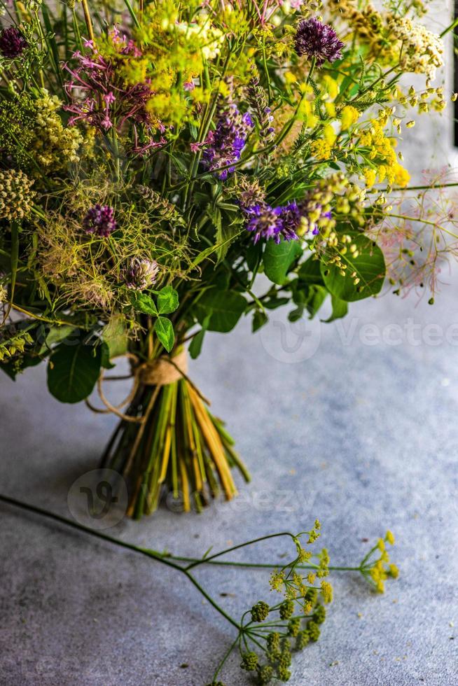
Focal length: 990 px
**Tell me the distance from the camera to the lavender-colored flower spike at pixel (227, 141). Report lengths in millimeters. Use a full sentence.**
From where the picture was taken, the lavender-colored flower spike at pixel (227, 141) is about 705 millimetres away.

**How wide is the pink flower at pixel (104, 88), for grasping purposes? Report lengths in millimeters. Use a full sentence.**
The pink flower at pixel (104, 88) is roughly 69 millimetres across.

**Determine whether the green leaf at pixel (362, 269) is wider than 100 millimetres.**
Nope.

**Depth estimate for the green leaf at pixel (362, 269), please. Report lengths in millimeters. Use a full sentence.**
The green leaf at pixel (362, 269) is at a depth of 806 millimetres.

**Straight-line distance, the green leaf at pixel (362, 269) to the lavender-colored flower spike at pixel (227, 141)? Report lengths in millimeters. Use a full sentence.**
Measured in 3D, the distance from the green leaf at pixel (362, 269) to the lavender-colored flower spike at pixel (227, 141) is 171 millimetres.

